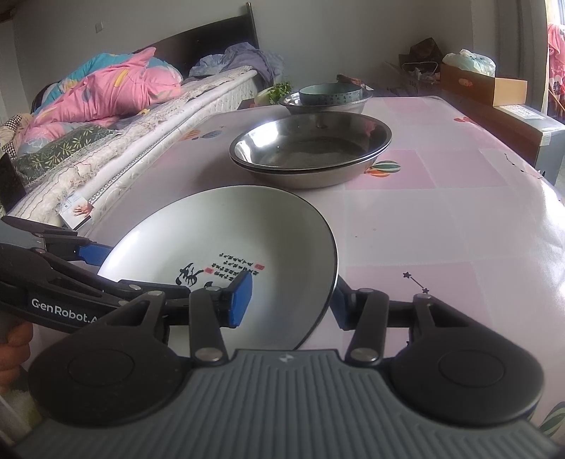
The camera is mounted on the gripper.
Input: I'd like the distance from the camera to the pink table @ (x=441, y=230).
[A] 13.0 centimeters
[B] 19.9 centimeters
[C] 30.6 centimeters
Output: [B] 19.9 centimeters
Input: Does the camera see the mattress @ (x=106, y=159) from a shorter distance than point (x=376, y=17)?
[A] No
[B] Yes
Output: [B] Yes
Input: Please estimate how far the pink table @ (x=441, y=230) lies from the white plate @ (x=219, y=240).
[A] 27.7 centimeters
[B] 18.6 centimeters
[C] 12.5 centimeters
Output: [B] 18.6 centimeters
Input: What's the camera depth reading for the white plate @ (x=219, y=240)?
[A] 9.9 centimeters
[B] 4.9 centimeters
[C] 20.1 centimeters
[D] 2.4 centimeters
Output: [C] 20.1 centimeters
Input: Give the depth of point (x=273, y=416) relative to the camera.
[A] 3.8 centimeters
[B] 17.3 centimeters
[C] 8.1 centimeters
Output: [A] 3.8 centimeters
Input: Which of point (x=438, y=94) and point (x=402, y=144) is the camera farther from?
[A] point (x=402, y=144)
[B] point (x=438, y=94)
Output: [B] point (x=438, y=94)
